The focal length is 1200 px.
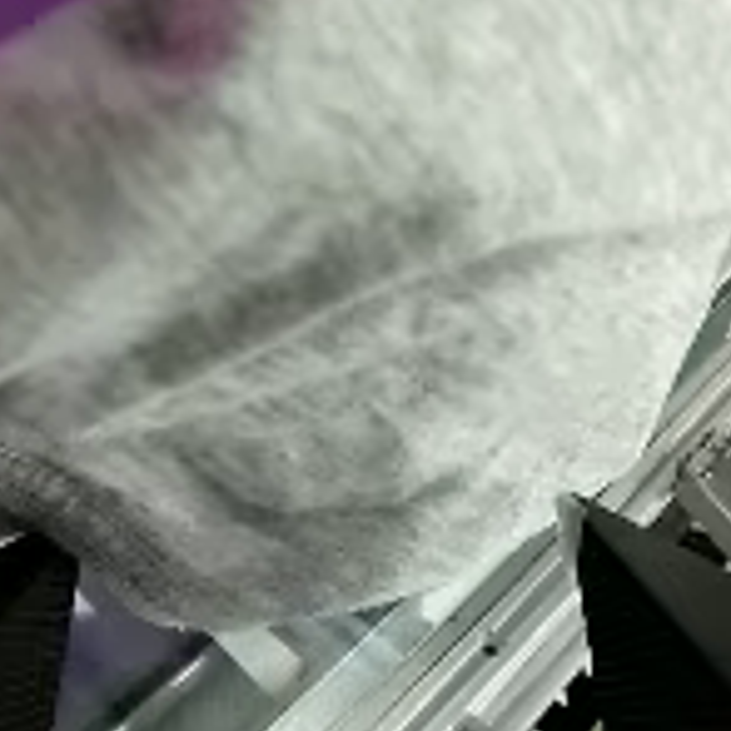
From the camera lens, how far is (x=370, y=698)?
372 millimetres

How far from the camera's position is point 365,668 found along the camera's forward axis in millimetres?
351

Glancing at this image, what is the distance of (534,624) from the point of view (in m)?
0.47

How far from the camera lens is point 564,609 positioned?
18.84 inches

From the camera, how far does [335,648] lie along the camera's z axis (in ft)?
1.07

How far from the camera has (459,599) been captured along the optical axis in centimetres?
38.8

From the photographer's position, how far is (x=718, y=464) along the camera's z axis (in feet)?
1.74
